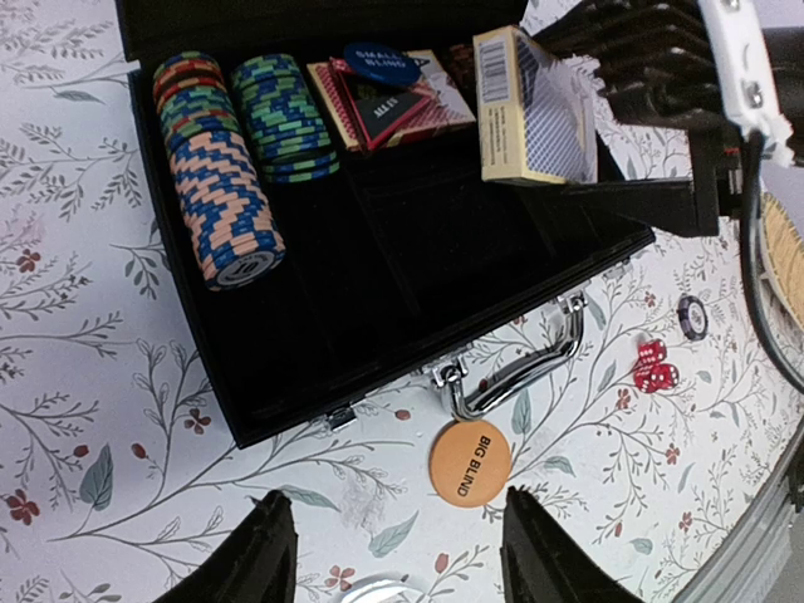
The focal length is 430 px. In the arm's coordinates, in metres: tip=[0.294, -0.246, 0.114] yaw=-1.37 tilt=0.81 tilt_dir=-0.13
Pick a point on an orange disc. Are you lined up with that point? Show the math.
Orange disc: pixel (470, 457)
Going straight down, the gripper lands at: (324, 469)
Error right in the picture ≈ 0.077 m
Error up in the picture ≈ 0.005 m
Picture right, in the arm's axes = (cos(yaw), sin(yaw)) = (cos(-1.37), sin(-1.37)) = (0.199, -0.980)
Picture up, in the arm's axes = (-sin(yaw), cos(yaw)) = (0.980, 0.199)
Move = error right × picture right + error up × picture up = 0.077 × (0.199, -0.980) + 0.005 × (0.980, 0.199) = (0.020, -0.074) m
New position = tip + move = (0.294, -0.246) + (0.020, -0.074) = (0.314, -0.320) m
Distance to move = √(0.020² + (-0.074)²) = 0.077 m
Lined up (within 0.02 m)? 0.077 ≥ 0.02, so no
